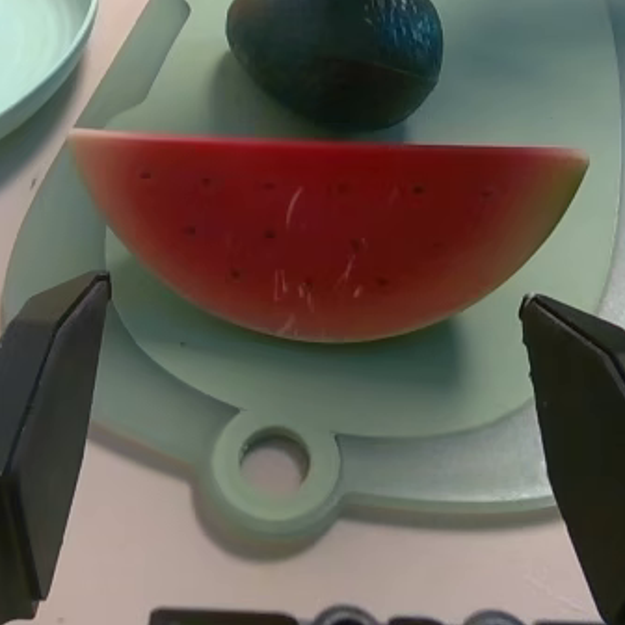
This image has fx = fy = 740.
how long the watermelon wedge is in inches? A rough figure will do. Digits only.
4
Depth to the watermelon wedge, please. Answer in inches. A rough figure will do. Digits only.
8
